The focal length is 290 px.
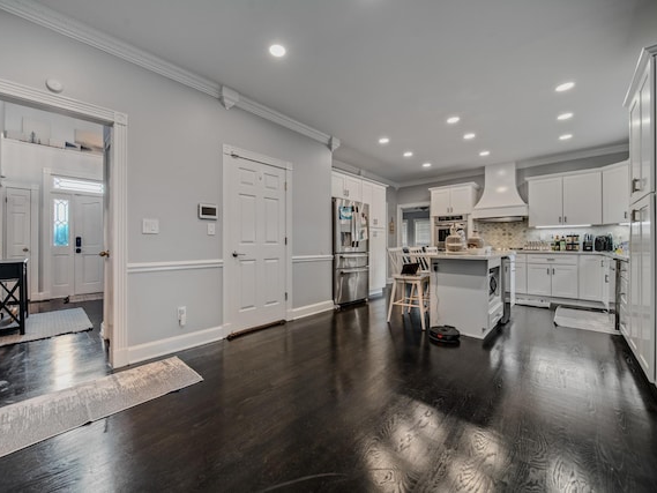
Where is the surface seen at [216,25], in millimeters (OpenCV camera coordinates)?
(-893, -1748, 2255)

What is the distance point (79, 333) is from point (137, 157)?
92.8 inches

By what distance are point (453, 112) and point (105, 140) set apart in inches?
162

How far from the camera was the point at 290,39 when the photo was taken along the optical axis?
2428 millimetres

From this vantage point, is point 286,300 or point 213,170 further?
point 286,300

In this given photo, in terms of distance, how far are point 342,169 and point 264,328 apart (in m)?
3.95

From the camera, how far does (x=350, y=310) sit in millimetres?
4674

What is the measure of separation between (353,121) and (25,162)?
6221mm

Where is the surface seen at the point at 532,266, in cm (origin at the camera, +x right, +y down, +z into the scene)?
(368, 35, 537)

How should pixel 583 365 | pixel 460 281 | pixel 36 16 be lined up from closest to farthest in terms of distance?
1. pixel 36 16
2. pixel 583 365
3. pixel 460 281

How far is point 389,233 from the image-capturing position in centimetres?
774

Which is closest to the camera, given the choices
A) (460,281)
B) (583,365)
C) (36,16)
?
(36,16)

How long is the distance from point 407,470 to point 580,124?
16.8 feet

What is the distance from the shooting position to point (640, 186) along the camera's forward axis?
2334 mm

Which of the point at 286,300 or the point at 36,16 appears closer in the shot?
the point at 36,16

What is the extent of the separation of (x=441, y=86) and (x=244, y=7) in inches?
85.2

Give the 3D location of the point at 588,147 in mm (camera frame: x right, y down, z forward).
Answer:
(4541, -1742, 5255)

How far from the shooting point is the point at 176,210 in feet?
9.21

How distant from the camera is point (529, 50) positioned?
2.62m

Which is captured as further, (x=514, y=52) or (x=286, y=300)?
(x=286, y=300)

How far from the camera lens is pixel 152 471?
132 centimetres

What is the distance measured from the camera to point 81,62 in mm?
2251

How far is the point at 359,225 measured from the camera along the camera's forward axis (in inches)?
201
